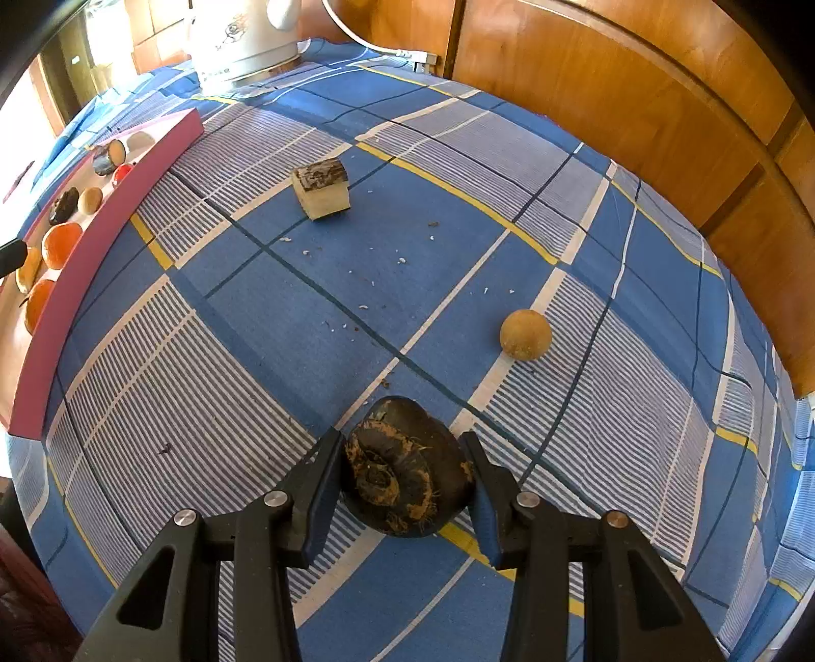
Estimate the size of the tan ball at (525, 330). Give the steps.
Physical size ~ 2.3 cm
Edges: (525, 309), (525, 360)
Size in pixels = 360 - 309 = 51 px
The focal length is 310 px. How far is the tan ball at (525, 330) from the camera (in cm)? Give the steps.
Depth = focal length * physical size / size in pixels = 310 * 2.3 / 51 = 14.0 cm
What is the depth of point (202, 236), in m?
0.151
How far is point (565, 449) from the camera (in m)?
0.127
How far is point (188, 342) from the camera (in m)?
0.127
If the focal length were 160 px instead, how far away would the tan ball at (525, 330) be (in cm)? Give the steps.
Depth = focal length * physical size / size in pixels = 160 * 2.3 / 51 = 7.2 cm
